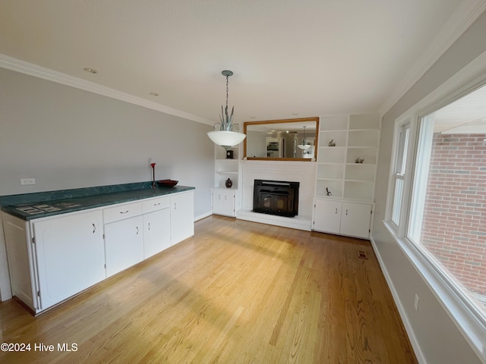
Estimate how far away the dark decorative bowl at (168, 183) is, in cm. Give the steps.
Endpoints: (156, 182), (178, 182)
Physical size: about 39.4 cm
Size in the image = 178 - 156 = 22 px
Focal length: about 200 px
Depth = focal length * physical size / size in the image = 200 * 39.4 / 22 = 358.2 cm
